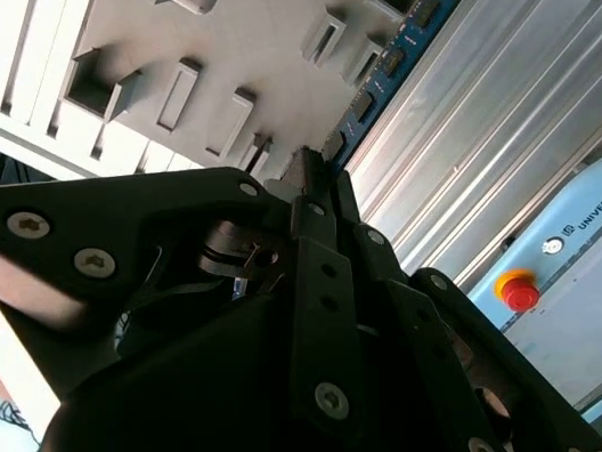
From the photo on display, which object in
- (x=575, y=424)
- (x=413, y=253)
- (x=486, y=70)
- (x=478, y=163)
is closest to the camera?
(x=575, y=424)

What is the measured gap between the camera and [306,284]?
0.091 metres

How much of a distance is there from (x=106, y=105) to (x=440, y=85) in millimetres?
259

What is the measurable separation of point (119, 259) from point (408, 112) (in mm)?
327

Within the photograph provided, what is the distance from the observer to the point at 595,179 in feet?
1.184

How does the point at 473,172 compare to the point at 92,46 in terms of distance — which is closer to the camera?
the point at 92,46

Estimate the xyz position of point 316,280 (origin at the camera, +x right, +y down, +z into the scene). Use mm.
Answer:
(3, 11, 94)

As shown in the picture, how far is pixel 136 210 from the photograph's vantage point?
0.090 m

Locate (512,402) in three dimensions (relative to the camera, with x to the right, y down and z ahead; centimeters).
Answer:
(4.7, 3.9, 10.3)

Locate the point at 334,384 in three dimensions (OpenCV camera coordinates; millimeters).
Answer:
(5, 25, 72)

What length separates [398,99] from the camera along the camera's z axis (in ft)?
1.184

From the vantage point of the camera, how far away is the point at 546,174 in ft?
1.296

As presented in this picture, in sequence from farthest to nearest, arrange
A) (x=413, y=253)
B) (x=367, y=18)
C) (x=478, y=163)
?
1. (x=413, y=253)
2. (x=478, y=163)
3. (x=367, y=18)

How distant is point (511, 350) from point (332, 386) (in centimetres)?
6.1

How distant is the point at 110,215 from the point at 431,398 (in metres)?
0.067

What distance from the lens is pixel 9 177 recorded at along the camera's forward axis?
119.6 centimetres

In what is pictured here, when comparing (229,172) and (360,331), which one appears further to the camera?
(229,172)

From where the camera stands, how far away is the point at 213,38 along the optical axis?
0.331 meters

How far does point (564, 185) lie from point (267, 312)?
391 millimetres

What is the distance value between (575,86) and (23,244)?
15.82 inches

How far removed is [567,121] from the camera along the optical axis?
37.0 cm

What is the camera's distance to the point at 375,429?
75 mm
